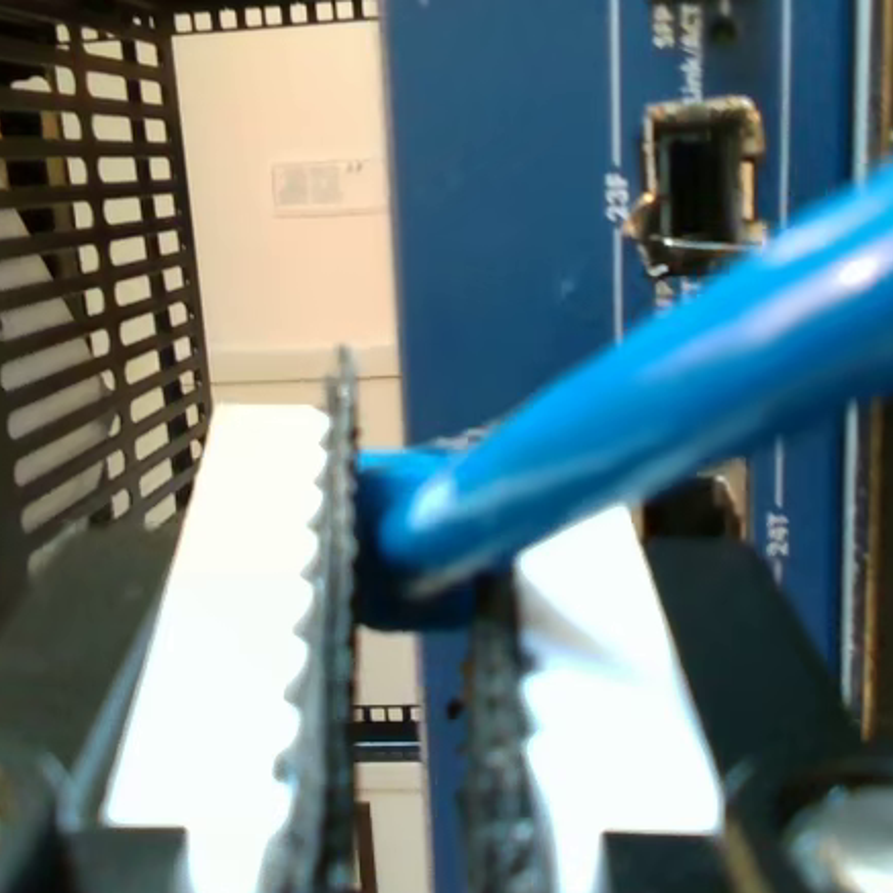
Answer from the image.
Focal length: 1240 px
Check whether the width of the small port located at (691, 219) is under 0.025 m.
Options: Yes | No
Yes
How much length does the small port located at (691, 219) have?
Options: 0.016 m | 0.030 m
0.016 m
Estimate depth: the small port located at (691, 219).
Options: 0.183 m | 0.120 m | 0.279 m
0.120 m
